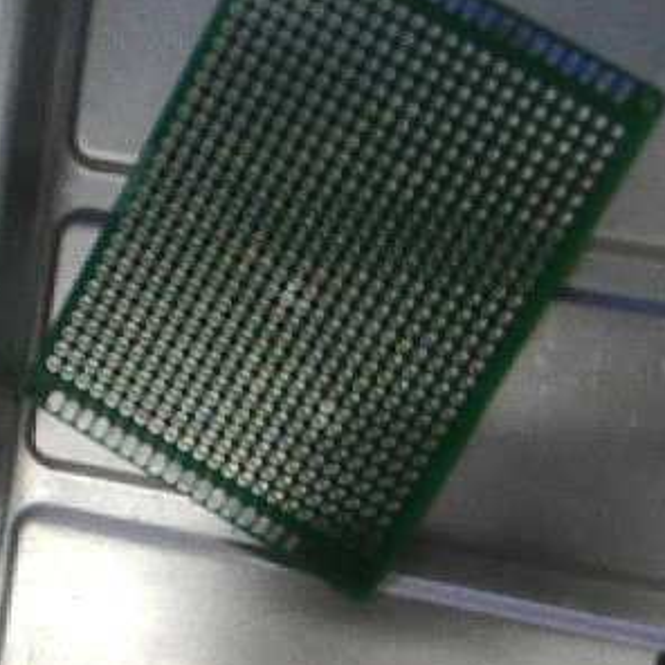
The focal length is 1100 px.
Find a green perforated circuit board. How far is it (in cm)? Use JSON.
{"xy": [376, 176], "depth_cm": 15.5}
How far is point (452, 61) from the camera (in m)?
0.152
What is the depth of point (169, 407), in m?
0.163
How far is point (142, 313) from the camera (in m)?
0.162
